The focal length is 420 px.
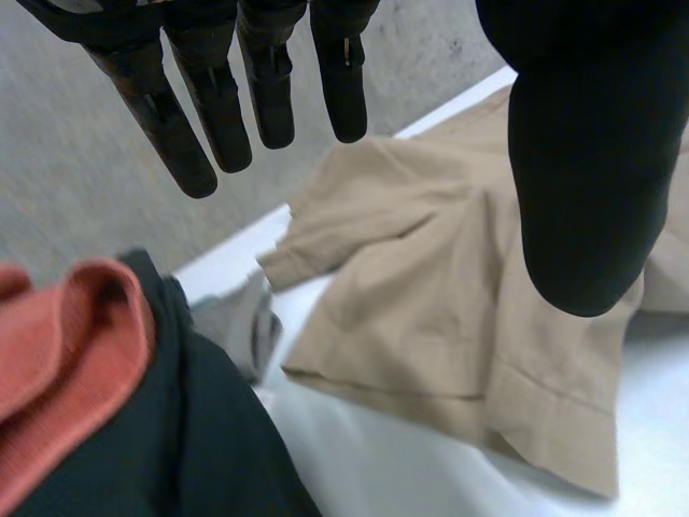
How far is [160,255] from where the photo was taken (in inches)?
25.27

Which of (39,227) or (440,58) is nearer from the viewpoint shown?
(39,227)

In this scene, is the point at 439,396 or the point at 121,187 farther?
the point at 121,187

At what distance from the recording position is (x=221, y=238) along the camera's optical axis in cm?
66.7

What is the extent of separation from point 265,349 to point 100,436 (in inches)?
5.49

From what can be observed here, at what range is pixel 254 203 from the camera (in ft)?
2.187

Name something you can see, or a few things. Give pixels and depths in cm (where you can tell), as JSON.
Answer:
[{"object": "grey cloth", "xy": [230, 324], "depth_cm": 34.9}, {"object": "dark garment", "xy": [183, 431], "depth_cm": 25.6}, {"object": "shorts", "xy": [451, 312]}]

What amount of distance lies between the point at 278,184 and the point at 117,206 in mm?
233

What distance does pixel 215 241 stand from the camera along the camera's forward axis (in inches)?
26.17

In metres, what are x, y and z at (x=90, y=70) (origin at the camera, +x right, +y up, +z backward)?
(-0.321, 0.242, -0.528)

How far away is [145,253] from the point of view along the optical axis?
402mm

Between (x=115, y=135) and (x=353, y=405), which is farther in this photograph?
(x=115, y=135)

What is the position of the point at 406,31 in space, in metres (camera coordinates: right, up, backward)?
(0.096, 0.362, -0.659)

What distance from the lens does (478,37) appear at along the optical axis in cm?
70.8

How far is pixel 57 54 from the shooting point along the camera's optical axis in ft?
1.672

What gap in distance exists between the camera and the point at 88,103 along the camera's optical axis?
540 mm

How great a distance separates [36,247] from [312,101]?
443mm

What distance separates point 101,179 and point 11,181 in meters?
0.103
